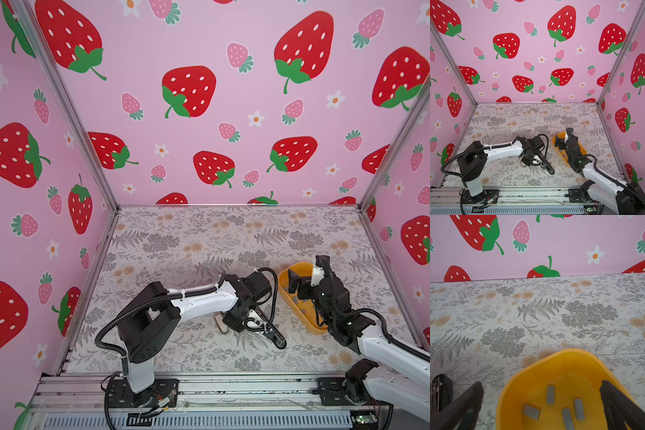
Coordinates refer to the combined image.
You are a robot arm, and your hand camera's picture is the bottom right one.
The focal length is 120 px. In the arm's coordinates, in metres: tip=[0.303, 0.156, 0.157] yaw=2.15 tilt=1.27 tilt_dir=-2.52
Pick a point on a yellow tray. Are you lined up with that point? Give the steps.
Yellow tray: pixel (513, 386)
Where the gripper would land if lowered straight down: (552, 421)
Offset right in the image ≈ -0.053 m
Offset up in the image ≈ 0.032 m
Image right, in the arm's axes = (cos(yaw), sin(yaw)) = (cos(2.15), sin(2.15)) = (-0.547, 0.837)
Image up, in the arm's axes = (-sin(yaw), cos(yaw)) = (-0.837, -0.547)
Move = offset right · image right + offset up · image up = -0.053 · (-0.547, 0.837) + 0.032 · (-0.837, -0.547) = (0.002, -0.062) m
Target = tip + move = (0.303, 0.156) + (0.002, -0.062) = (0.305, 0.094) m
Length of the move = √(0.002² + (-0.062)²) = 0.062 m
Lined up (within 0.02 m)? 0.062 ≥ 0.02, so no
